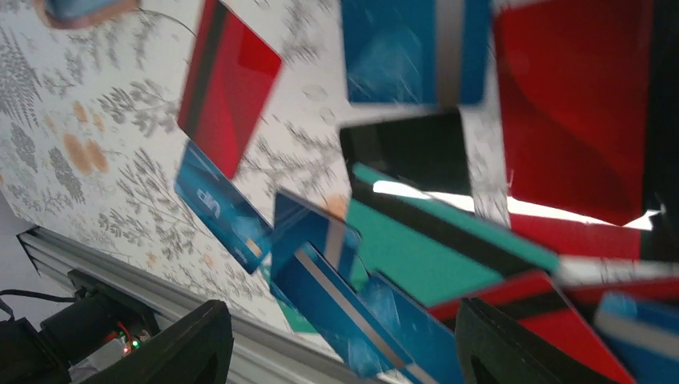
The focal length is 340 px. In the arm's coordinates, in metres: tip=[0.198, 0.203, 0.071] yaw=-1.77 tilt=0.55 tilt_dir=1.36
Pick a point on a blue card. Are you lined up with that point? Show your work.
Blue card: at (225, 211)
Where the gripper would land: (428, 221)
Offset right in the image ≈ -0.133 m
Offset up in the image ≈ -0.031 m (measured in the arm's xy plane; from this camera angle, the point appears above the landing spot)
Image right, in the arm's axes = (cos(yaw), sin(yaw)) = (cos(-1.77), sin(-1.77)) = (-0.198, -0.980)
Image up, in the arm's axes = (-sin(yaw), cos(yaw)) = (0.980, -0.198)
Move = offset right × image right + offset up × image up = -0.133 × (-0.198, -0.980) + (-0.031) × (0.980, -0.198) = (-0.004, 0.136) m
Goal = tip + move = (0.198, 0.203) + (-0.004, 0.136) = (0.194, 0.339) m
Distance to move = √((-0.004)² + 0.136²) = 0.136 m
Lined up (within 0.02 m)? 0.136 ≥ 0.02, so no
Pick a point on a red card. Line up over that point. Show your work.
Red card: at (234, 70)
Where the gripper would land: (428, 221)
Offset right in the image ≈ -0.102 m
Offset up in the image ≈ 0.057 m
Image right, in the arm's axes = (cos(yaw), sin(yaw)) = (cos(-1.77), sin(-1.77)) = (-0.198, -0.980)
Image up, in the arm's axes = (-sin(yaw), cos(yaw)) = (0.980, -0.198)
Move = offset right × image right + offset up × image up = -0.102 × (-0.198, -0.980) + 0.057 × (0.980, -0.198) = (0.076, 0.089) m
Goal = tip + move = (0.198, 0.203) + (0.076, 0.089) = (0.274, 0.292) m
Distance to move = √(0.076² + 0.089²) = 0.117 m
Lined up to begin with (within 0.02 m)? 0.117 ≥ 0.02, so no
